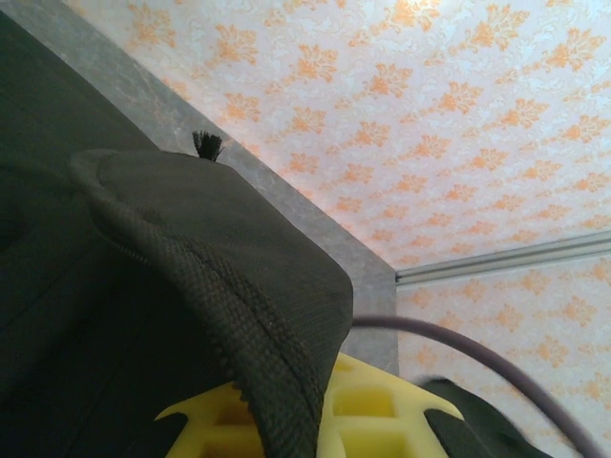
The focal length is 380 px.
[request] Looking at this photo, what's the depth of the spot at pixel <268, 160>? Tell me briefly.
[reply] The spot at pixel <268, 160> sits about 59.7 cm away.
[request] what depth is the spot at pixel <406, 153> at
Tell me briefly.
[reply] Roughly 57.5 cm from the viewpoint.
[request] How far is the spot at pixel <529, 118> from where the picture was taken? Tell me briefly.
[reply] Roughly 49.6 cm from the viewpoint.
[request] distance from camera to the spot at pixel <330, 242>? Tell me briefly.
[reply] Around 69.5 cm.
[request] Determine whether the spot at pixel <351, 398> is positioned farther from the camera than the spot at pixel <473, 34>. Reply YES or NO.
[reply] NO
